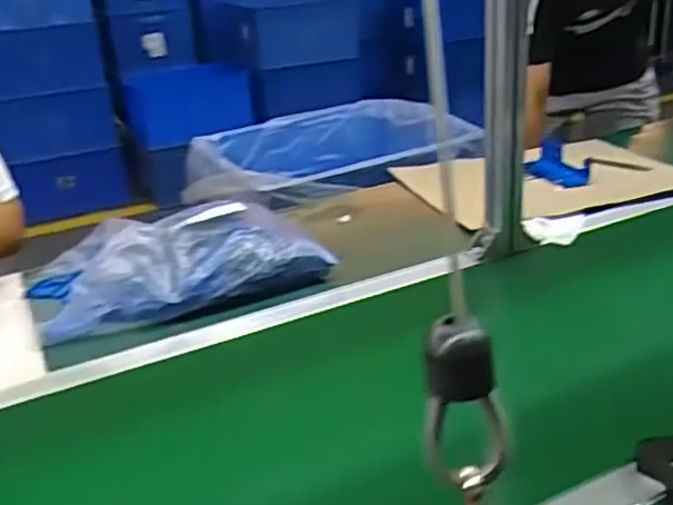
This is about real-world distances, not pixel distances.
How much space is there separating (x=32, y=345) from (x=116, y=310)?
0.346 feet

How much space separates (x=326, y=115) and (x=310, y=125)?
2.20 inches

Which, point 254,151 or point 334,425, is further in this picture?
point 254,151

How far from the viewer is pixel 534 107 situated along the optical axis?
1.684 metres

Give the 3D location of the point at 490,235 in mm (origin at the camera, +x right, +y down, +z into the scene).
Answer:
(217, -24, 1026)

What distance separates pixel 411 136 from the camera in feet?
5.903

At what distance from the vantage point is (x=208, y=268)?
0.938 m

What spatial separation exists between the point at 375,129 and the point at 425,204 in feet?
1.984

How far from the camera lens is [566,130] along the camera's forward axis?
6.483 ft

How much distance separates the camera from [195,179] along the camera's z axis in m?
1.614

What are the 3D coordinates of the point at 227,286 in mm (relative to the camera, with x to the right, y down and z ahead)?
(-139, 43, 939)

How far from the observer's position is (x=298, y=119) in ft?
5.843

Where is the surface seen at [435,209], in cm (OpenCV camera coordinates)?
(17.4, -7.5, 127.8)

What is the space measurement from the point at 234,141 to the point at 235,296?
822 millimetres

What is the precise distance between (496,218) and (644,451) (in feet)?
1.532

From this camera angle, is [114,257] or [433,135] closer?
[114,257]

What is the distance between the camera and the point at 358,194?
4.339 ft

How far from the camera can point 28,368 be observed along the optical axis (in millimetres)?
849

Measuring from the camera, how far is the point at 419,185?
1343mm

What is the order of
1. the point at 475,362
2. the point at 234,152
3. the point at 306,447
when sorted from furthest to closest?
the point at 234,152 → the point at 306,447 → the point at 475,362

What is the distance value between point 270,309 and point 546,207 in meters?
0.498

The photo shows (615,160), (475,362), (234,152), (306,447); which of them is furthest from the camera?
(234,152)
